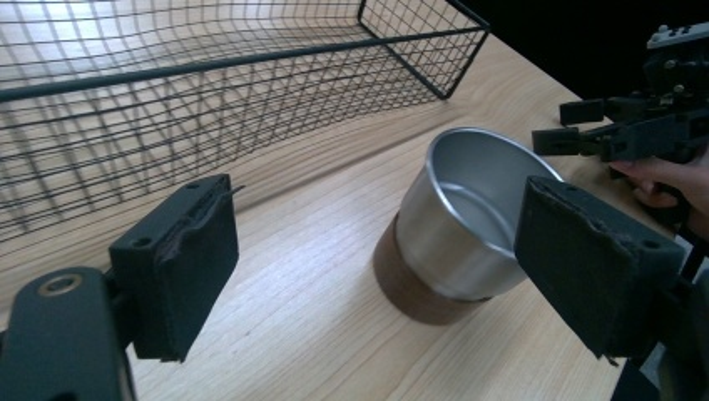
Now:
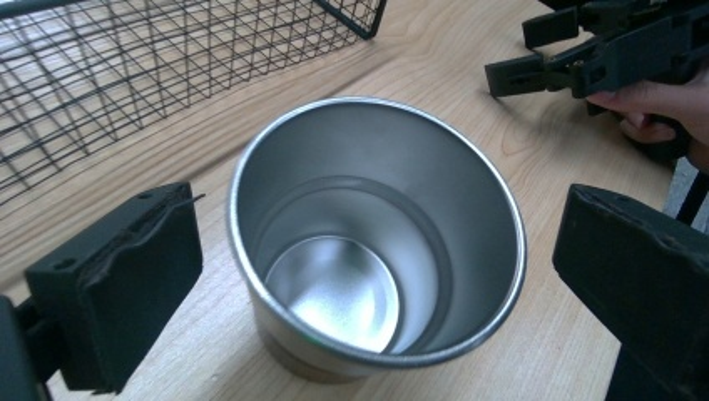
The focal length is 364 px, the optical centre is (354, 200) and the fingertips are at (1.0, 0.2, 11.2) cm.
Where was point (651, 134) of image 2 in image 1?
[658, 200]
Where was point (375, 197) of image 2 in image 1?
[471, 198]
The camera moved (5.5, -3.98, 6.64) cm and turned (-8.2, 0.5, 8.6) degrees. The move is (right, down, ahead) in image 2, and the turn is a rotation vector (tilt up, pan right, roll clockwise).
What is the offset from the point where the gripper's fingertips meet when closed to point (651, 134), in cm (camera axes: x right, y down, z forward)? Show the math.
In image 1: (658, 200)
Lens distortion: small
Corrected for the turn = (658, 200) rotated by (8.2, -0.5, -8.6) degrees = (651, 102)
Parallax in y = 102 − 134 = -32 px
Pixels from centre = 102 − 200 = -98 px
Depth = (focal length × move down − pixels from centre × move ahead) ÷ parallax = (364 × (-3.98) − (-98) × 6.64) ÷ (-32) = (-1448.72 − (-650.72)) ÷ (-32) = -798 ÷ (-32) = 24.9 cm
Right of the camera ≈ 20.5 cm
Down from the camera ≈ -4.6 cm
Offset = (right, down, depth) − fingertips = (20.5, -4.6, 24.9) − (1.0, 0.2, 11.2) = (19.5, -4.8, 13.7) cm
Between the fingers? no
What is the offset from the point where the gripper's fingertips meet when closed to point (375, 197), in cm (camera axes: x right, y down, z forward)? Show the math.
In image 1: (471, 198)
Lens distortion: small
Corrected for the turn = (471, 198) rotated by (8.2, -0.5, -8.6) degrees = (464, 128)
Parallax in x = 464 − 375 = 89 px
Pixels from centre = 464 − 354 = 110 px
Depth = (focal length × move right − pixels from centre × move ahead) ÷ parallax = (364 × 5.5 − 110 × 6.64) ÷ 89 = (2002 − 730.4) ÷ 89 = 1271.6 ÷ 89 = 14.3 cm
Right of the camera = (x − centre x) × depth ÷ focal length = (375 − 354) × 14.3 ÷ 364 = 0.8 cm
Down from the camera = (y − centre y) × depth ÷ focal length = (197 − 200) × 14.3 ÷ 364 = -0.1 cm
Offset = (right, down, depth) − fingertips = (0.8, -0.1, 14.3) − (1.0, 0.2, 11.2) = (-0.2, -0.3, 3.1) cm
Between the fingers? no
